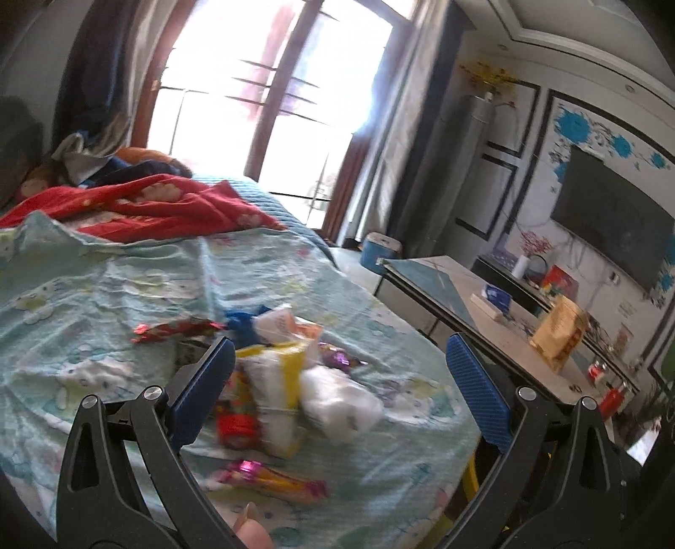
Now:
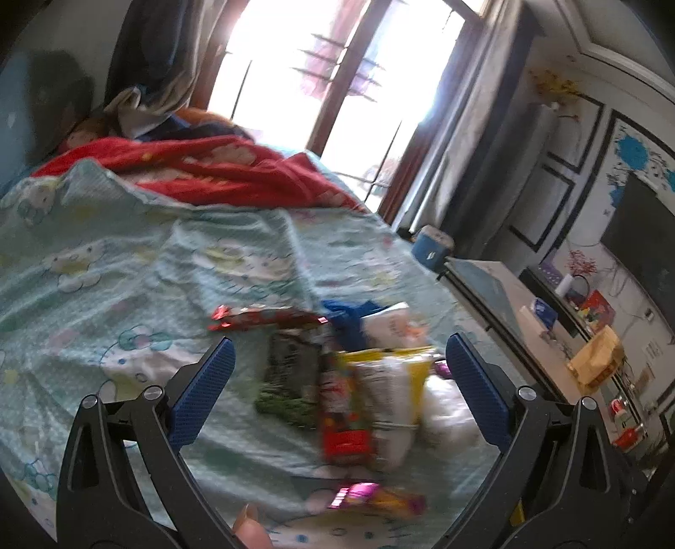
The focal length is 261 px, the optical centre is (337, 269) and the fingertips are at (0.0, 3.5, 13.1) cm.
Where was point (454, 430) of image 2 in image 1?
[324, 412]
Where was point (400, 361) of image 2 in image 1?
[276, 353]
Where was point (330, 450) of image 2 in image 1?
[222, 433]
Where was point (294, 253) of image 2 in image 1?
[204, 273]
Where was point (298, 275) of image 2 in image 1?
[205, 291]
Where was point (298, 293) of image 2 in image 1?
[204, 307]
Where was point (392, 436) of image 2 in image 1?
[271, 420]
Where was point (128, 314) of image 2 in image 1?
[75, 336]
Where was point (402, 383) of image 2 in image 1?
[274, 371]
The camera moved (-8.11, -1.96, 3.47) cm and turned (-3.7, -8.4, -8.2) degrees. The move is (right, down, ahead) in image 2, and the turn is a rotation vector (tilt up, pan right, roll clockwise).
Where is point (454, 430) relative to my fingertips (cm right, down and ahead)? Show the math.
In image 1: (324, 412)
Lens distortion: too large to triangulate
Depth by eye ≈ 14.2 cm
Right of the camera ≈ 8.2 cm
Down from the camera ≈ 11.2 cm
From the fingertips = (right, down, depth) - fingertips = (8.2, 11.2, 14.2) - (0.0, 3.5, 13.1) = (8.2, 7.7, 1.1) cm
Would closing now pinch that exact spot? no
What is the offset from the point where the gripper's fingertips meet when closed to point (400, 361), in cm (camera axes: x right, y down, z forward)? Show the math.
In image 1: (276, 353)
Lens distortion: too large to triangulate
Depth by eye ≈ 19.4 cm
Right of the camera ≈ 5.0 cm
Down from the camera ≈ 7.3 cm
From the fingertips = (right, down, depth) - fingertips = (5.0, 7.3, 19.4) - (0.0, 3.5, 13.1) = (5.0, 3.8, 6.3) cm
Would closing now pinch that exact spot? no
